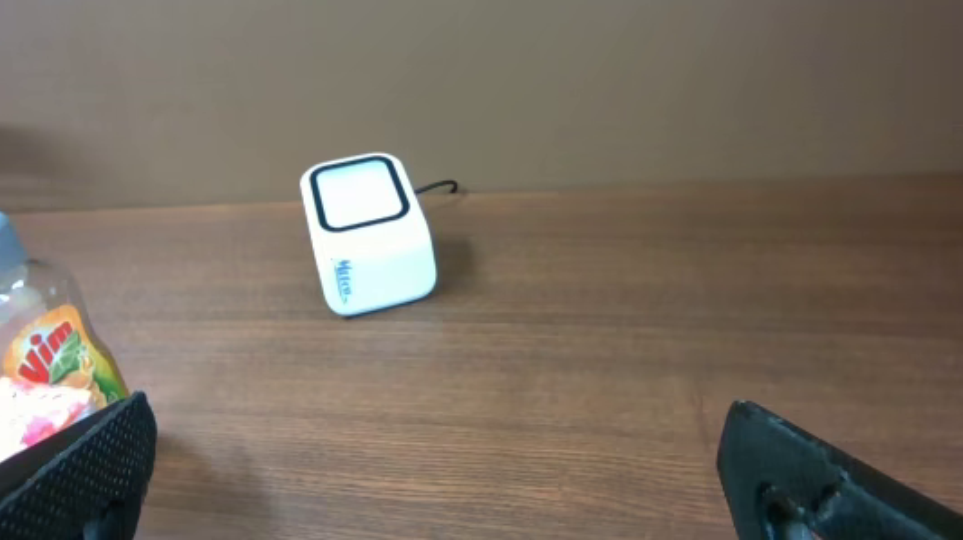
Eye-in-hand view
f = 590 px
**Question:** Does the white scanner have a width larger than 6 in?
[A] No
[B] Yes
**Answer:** A

